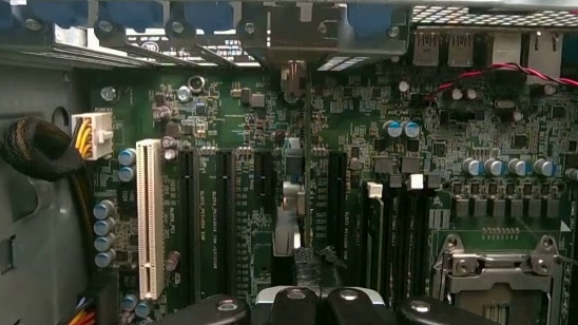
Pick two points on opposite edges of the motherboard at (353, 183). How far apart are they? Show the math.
Physical size ≈ 27.3 cm
Opposite edges: (95, 174), (577, 191)
Apparent size = √((577 − 95)² + (191 − 174)²) = 482 px
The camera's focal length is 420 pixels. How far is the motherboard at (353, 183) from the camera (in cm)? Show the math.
Depth = focal length × physical size / apparent size = 420 × 27.3 / 482 = 23.8 cm
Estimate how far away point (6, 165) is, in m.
0.172
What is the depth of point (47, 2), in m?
0.103
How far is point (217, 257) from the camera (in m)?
0.234
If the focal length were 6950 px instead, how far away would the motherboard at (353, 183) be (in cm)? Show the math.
Depth = focal length × physical size / apparent size = 6950 × 27.3 / 482 = 393.6 cm
